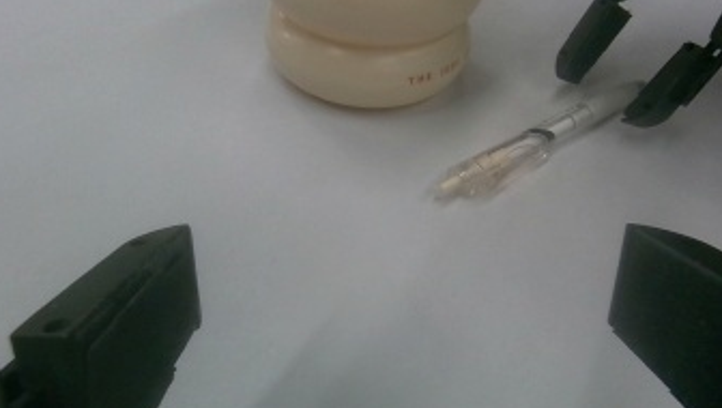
Operator: Of the surface at 132,138 and the surface at 692,301, which one is farther from the camera?
1: the surface at 692,301
2: the surface at 132,138
Robot: 2
Operator: does the surface at 372,177 sit further than 280 millimetres away from the lens
1: No
2: Yes
Robot: 1
Operator: Of the surface at 291,117 and the surface at 319,215, which sits deeper in the scene?
1: the surface at 319,215
2: the surface at 291,117
Robot: 2
Operator: Is it more than 75 millimetres from the camera to the surface at 632,379?
1: No
2: Yes
Robot: 2
Operator: Guess how far the surface at 561,99 is from the lens.
1: 243 millimetres
2: 163 millimetres
Robot: 1
